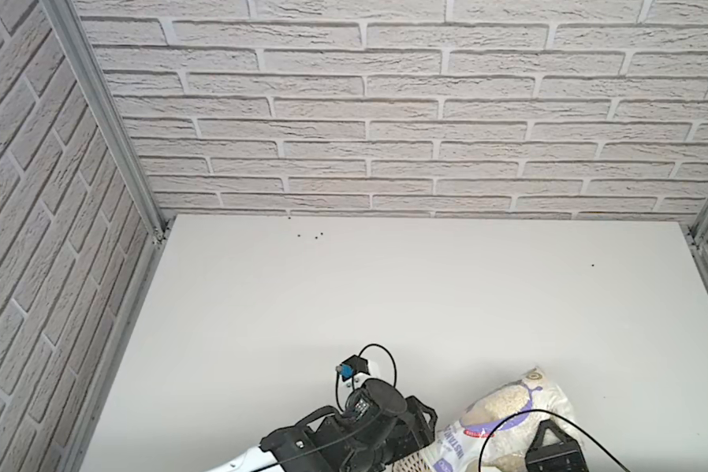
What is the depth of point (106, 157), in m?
1.065
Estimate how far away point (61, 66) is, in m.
0.922
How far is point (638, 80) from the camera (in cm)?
100.3
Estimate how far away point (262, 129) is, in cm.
108.0
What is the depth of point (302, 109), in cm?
104.4
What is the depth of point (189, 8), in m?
0.903
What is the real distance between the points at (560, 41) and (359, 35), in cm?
33.1
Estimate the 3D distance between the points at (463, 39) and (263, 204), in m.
0.546
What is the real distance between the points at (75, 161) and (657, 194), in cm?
111.4
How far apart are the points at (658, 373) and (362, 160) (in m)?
0.683
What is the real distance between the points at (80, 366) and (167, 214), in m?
0.392
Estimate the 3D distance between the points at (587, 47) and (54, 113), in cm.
86.8
